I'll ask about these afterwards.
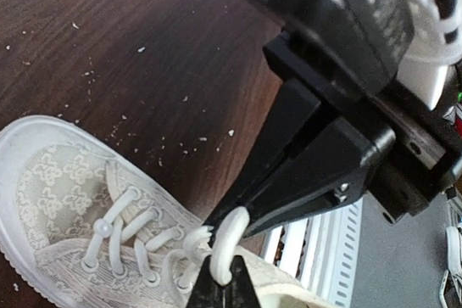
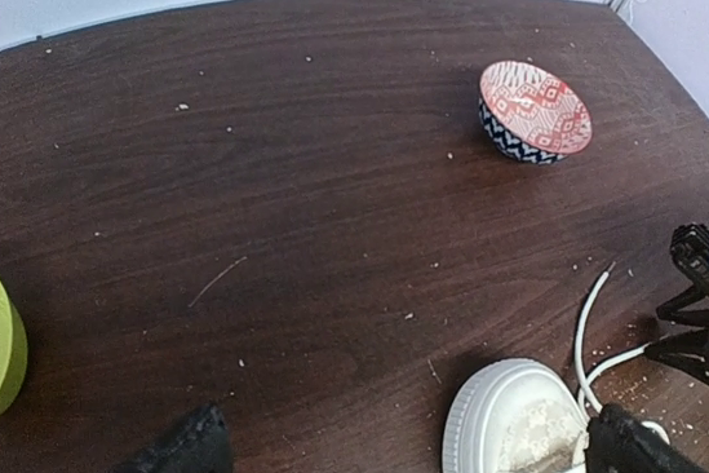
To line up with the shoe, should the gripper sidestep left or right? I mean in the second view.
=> right
